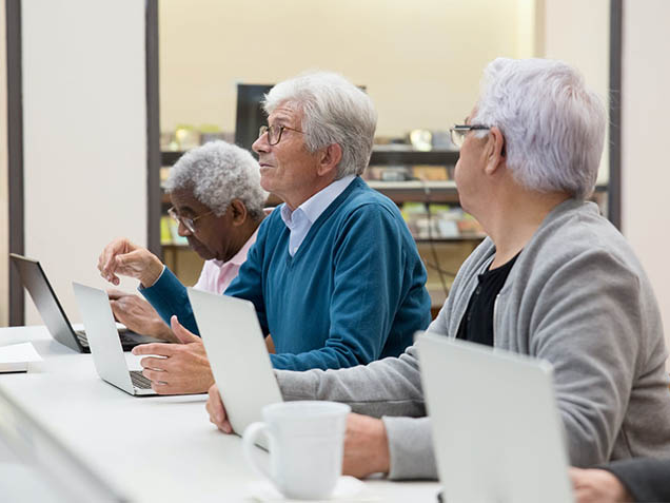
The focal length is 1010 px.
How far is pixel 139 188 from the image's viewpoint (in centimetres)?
467

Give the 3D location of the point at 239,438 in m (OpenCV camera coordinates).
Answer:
(-0.15, 0.29, 1.56)

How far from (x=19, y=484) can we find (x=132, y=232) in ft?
13.1

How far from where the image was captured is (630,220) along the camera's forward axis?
5348 millimetres

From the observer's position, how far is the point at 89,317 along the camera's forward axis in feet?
6.74

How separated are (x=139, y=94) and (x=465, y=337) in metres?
3.29

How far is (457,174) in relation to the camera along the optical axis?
1.66 meters

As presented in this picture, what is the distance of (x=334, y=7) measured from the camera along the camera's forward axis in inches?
194

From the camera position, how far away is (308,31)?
16.1 feet

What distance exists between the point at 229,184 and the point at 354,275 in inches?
41.2

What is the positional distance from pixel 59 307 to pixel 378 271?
3.10 feet

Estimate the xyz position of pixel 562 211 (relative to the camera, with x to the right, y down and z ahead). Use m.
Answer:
(0.33, -0.06, 1.48)

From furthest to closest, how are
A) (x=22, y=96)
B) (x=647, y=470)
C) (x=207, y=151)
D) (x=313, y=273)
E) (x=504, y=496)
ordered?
(x=22, y=96) → (x=207, y=151) → (x=313, y=273) → (x=647, y=470) → (x=504, y=496)

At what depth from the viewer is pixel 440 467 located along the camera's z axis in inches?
39.9

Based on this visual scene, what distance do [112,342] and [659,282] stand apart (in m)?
4.06

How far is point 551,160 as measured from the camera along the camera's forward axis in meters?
1.49

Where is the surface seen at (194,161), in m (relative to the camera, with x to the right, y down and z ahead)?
(-0.42, -0.27, 3.05)

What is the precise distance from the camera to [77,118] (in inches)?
180

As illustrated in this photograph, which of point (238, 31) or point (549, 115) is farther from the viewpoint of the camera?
point (238, 31)

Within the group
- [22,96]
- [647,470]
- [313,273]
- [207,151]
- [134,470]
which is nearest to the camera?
[647,470]

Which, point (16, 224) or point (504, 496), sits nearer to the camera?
point (504, 496)

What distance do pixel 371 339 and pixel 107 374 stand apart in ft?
1.78
